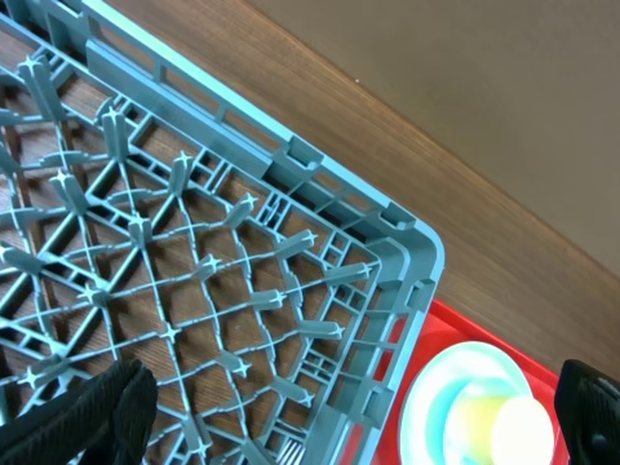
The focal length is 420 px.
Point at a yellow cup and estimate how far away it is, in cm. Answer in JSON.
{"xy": [497, 428], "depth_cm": 36.3}
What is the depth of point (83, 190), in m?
0.33
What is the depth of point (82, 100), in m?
0.35
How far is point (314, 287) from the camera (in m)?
0.40
